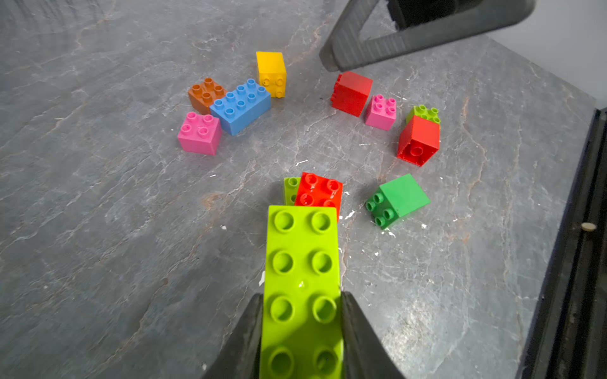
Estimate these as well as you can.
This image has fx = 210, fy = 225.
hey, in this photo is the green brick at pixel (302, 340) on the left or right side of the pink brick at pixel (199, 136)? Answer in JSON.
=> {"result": "right"}
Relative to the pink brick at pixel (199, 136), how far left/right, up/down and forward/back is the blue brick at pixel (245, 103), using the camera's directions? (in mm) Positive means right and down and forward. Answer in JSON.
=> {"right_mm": 38, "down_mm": -39, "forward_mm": 24}
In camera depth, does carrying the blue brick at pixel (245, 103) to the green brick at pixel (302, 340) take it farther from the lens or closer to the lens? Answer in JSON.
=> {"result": "closer"}
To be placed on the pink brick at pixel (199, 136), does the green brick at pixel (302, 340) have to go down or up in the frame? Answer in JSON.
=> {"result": "up"}
